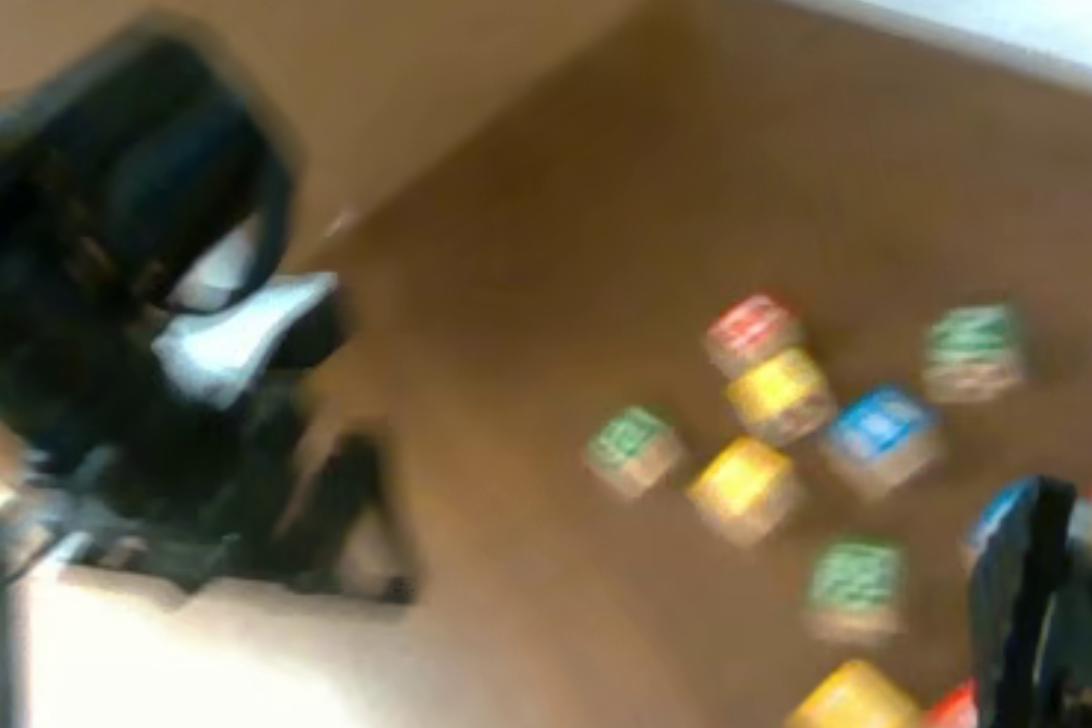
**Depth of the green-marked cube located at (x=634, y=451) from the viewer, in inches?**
21.4 in

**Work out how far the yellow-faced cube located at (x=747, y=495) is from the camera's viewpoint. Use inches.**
19.7 in

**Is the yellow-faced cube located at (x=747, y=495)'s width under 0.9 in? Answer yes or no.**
no

